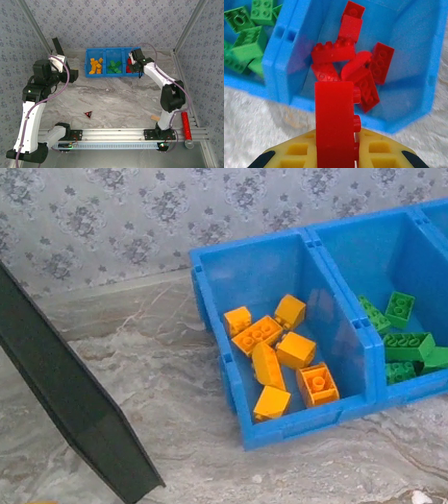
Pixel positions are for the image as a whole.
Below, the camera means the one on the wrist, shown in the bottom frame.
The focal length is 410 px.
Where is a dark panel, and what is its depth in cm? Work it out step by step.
Pixel: (38, 359)
Edge pixels: (19, 372), (62, 339)
Span in the image = √((62 - 19)² + (372 - 339)²) = 54 px
True span ≈ 4.2 cm
Depth = focal length × true span / span in the image = 410 × 4.2 / 54 = 31.9 cm
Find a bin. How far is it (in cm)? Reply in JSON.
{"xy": [283, 427], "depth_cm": 43.5}
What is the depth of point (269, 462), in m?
0.47
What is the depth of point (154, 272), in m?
0.65
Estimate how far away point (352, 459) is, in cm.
47.0
